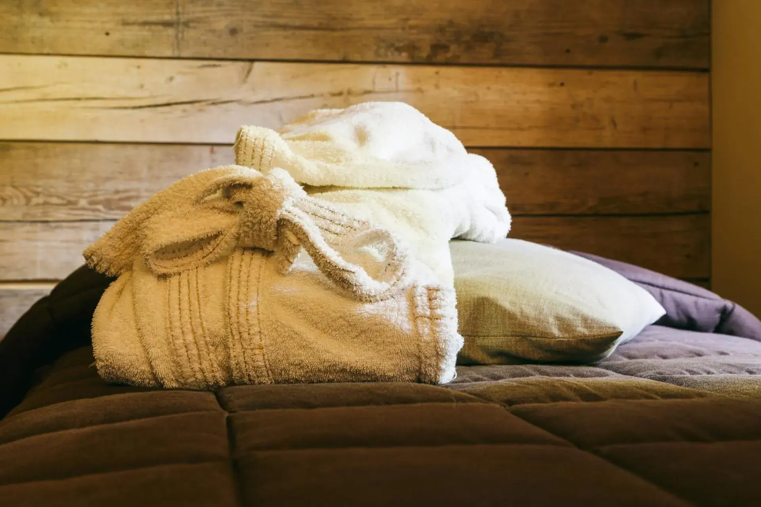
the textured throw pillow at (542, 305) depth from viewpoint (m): 1.21
